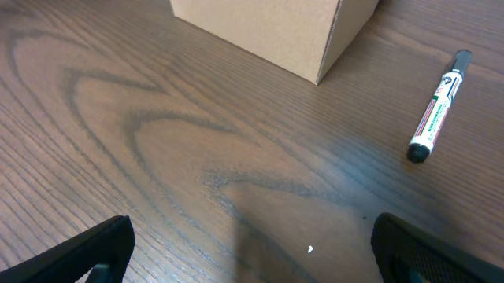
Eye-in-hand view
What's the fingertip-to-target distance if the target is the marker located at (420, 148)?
16.4 cm
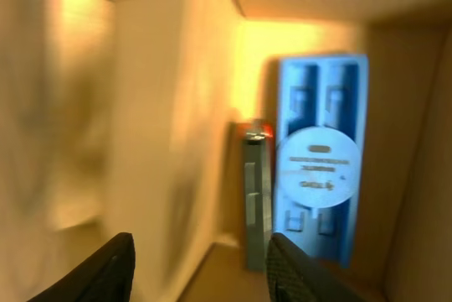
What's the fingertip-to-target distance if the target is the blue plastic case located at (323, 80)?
14.0 cm
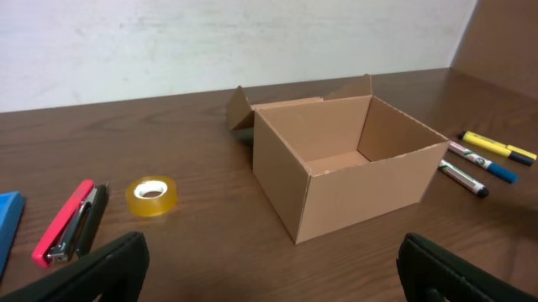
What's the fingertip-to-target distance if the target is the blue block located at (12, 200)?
33.9 cm
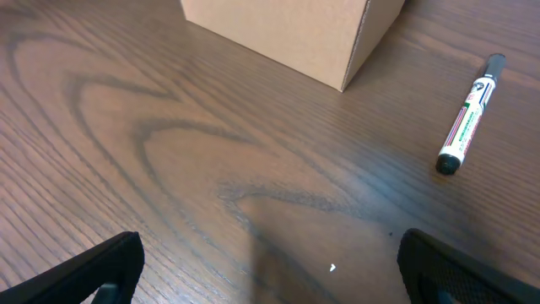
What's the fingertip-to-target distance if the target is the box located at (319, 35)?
17.2 cm
